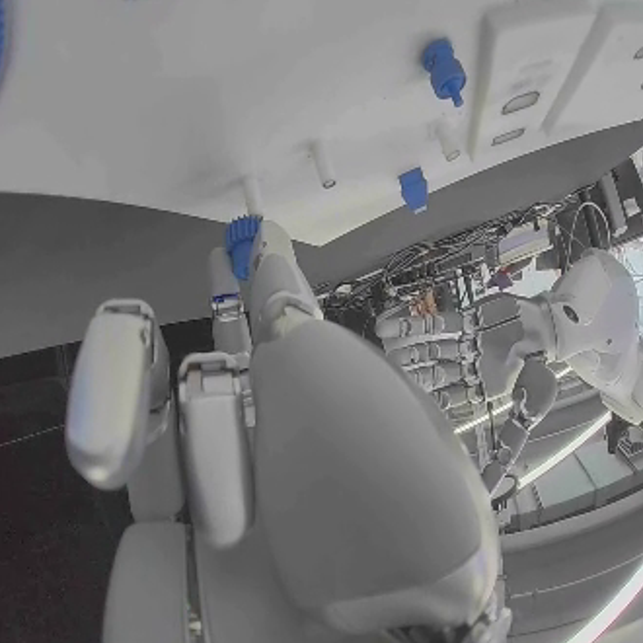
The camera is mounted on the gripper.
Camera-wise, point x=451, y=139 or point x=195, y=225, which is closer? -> point x=451, y=139
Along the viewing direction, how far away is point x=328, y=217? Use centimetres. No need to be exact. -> 21
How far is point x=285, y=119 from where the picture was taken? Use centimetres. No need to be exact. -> 9
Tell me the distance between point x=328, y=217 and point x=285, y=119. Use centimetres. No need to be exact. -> 12
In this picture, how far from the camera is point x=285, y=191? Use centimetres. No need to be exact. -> 15
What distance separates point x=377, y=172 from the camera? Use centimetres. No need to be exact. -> 16
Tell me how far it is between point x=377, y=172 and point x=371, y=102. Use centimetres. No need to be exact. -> 7
